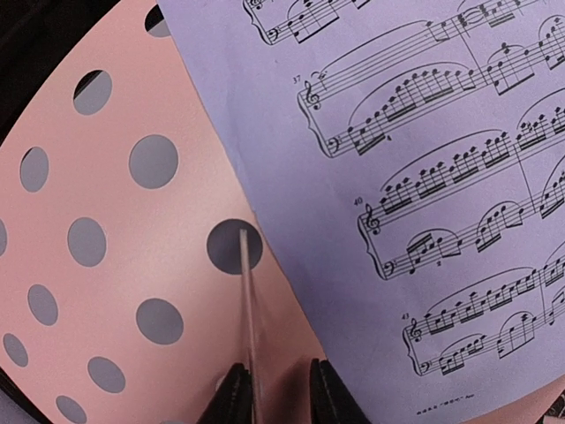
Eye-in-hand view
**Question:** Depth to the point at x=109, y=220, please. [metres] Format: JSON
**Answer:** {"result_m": 0.104}

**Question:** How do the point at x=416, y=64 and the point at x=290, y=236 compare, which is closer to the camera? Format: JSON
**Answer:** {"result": "point at x=416, y=64"}

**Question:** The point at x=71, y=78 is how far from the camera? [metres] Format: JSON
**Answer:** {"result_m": 0.100}

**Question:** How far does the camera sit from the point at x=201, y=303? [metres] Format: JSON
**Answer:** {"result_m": 0.103}

